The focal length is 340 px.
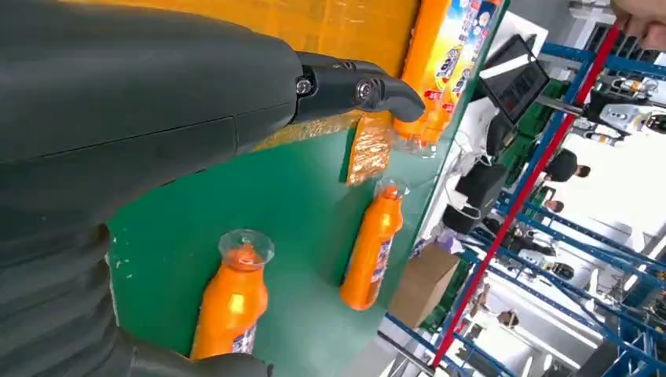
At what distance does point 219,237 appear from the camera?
373 millimetres

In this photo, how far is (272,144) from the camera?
1.220ft

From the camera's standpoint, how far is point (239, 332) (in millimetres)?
383
